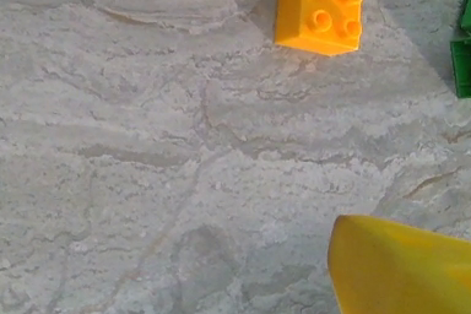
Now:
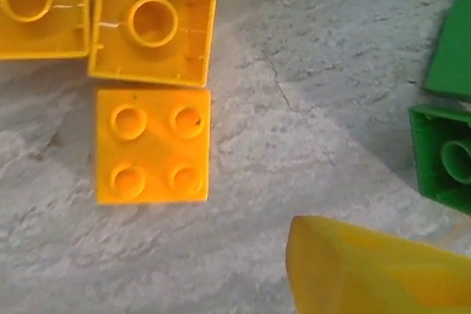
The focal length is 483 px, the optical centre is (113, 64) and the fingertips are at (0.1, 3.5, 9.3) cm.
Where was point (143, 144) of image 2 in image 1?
[328, 3]
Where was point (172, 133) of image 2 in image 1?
out of view
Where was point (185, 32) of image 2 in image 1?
out of view
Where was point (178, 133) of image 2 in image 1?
out of view
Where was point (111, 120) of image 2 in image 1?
out of view
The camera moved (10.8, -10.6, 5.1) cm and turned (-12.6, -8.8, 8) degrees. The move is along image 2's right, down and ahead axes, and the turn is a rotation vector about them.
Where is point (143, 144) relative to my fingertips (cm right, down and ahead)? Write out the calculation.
Match in image 1: (328, 3)
Lens distortion: small
Without the rotation = (328, 3) rotated by (12.6, 8.8, -8) degrees = (422, -161)
Parallax in y = -161 - 144 = -305 px
Pixels from centre = -161 - 64 = -225 px
Depth = (focal length * move down - pixels from centre * move ahead) / parallax = (483 * (-10.6) - (-225) * 5.1) / (-305) = (-5119.8 - (-1147.5)) / (-305) = -3972.3 / (-305) = 13.0 cm
Right of the camera = (x - centre x) * depth / focal length = (143 - 113) * 13.0 / 483 = 0.8 cm
Down from the camera = (y - centre y) * depth / focal length = (144 - 64) * 13.0 / 483 = 2.2 cm
From the fingertips = (right, down, depth) - fingertips = (0.8, 2.2, 13.0) - (0.1, 3.5, 9.3) = (0.7, -1.3, 3.7) cm
Between the fingers? no
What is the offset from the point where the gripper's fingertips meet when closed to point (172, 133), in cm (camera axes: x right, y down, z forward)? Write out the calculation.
Match in image 1: out of view, so can't triangulate
Depth: about 13.1 cm
Right of the camera = (x - centre x) * depth / focal length = (172 - 113) * 13.1 / 483 = 1.6 cm
Down from the camera = (y - centre y) * depth / focal length = (133 - 64) * 13.1 / 483 = 1.9 cm
From the fingertips = (right, down, depth) - fingertips = (1.6, 1.9, 13.1) - (0.1, 3.5, 9.3) = (1.5, -1.6, 3.8) cm
Between the fingers? no
